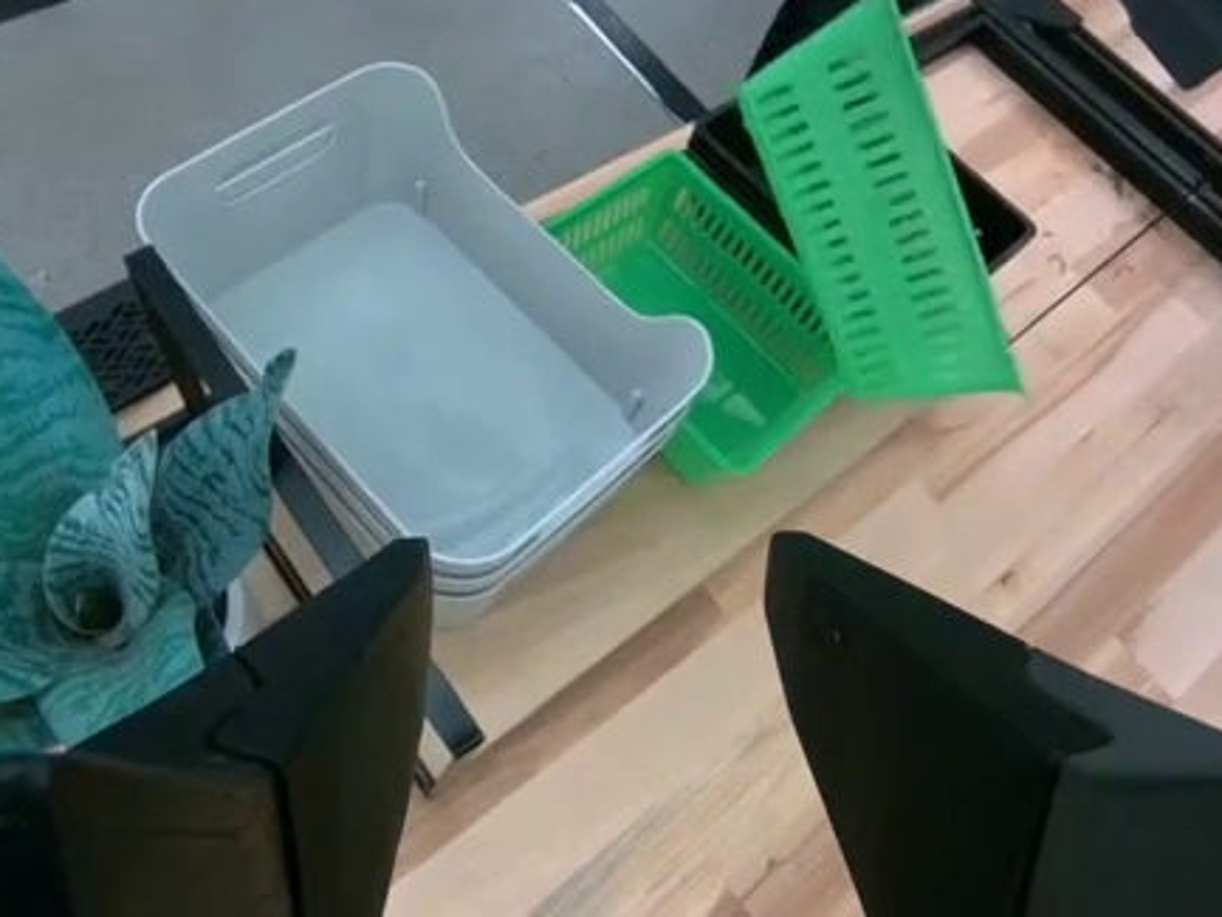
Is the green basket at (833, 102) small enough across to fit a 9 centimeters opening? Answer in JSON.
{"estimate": true}

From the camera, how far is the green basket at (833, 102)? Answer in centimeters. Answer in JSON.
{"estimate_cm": 33.4}

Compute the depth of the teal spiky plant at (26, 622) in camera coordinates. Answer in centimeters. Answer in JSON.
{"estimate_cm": 30.0}

